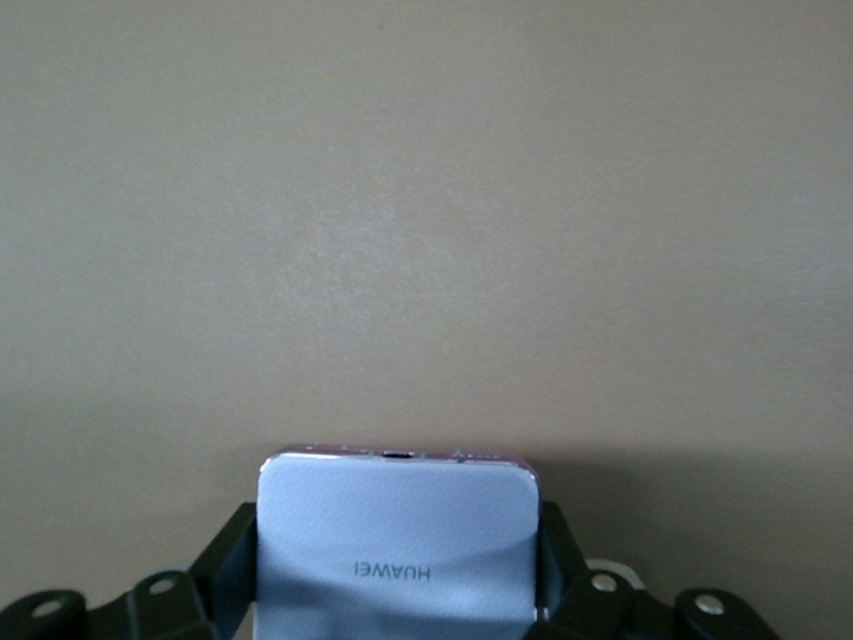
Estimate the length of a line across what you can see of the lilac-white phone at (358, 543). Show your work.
Physical size ≈ 7.0 cm
Edges: (259, 541), (536, 547)
Size in the image = √((536 - 259)² + (547 - 541)²) = 277 px
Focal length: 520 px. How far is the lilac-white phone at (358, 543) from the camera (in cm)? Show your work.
Distance from the camera = focal length × physical size / size in the image = 520 × 7.0 / 277 = 13.1 cm
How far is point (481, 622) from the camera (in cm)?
12.7
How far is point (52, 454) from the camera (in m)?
0.17
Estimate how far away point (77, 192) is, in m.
0.18
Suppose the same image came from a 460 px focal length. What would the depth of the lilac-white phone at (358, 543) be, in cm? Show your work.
Distance from the camera = focal length × physical size / size in the image = 460 × 7.0 / 277 = 11.6 cm
